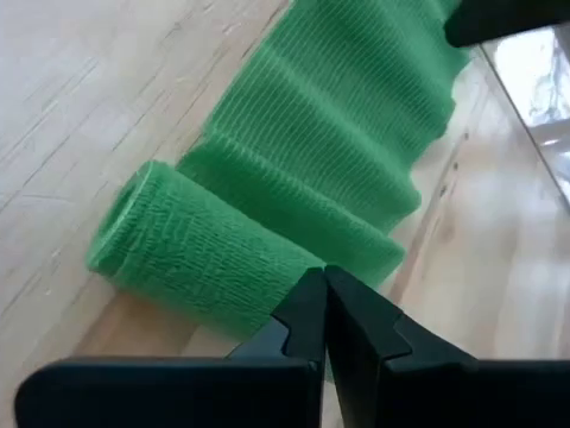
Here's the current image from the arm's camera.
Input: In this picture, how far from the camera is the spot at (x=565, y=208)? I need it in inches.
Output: about 12.5 inches
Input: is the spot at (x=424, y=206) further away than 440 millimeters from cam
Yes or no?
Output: no
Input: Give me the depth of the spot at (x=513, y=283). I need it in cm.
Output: about 25.7 centimeters
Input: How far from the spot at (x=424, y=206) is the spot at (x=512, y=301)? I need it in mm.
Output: about 108 millimeters
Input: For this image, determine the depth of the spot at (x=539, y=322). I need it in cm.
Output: about 27.2 centimeters
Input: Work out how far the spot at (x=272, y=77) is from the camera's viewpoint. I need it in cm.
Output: about 15.1 centimeters
